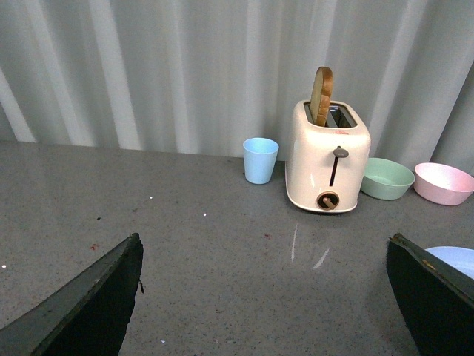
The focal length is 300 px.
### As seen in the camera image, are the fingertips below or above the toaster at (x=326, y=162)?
below

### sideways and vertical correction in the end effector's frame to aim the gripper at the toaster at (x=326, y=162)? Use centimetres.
14.6 centimetres to the right / 15.3 centimetres down

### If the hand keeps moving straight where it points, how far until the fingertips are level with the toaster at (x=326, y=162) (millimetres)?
375 millimetres

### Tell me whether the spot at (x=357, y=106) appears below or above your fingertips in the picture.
above

